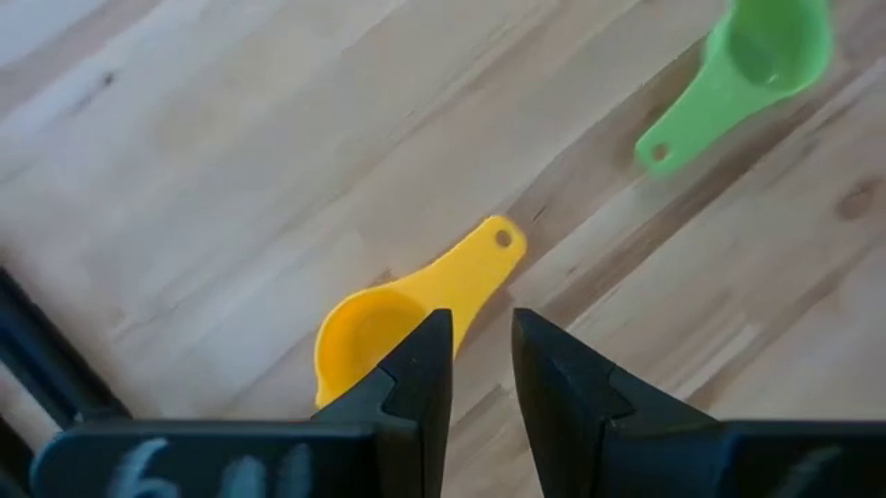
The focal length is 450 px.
The TCP must translate sideways to align with the yellow cup, by 3.4 centimeters left.
Along the tool axis, the yellow cup sits beyond the tool tip by 12.1 centimeters.
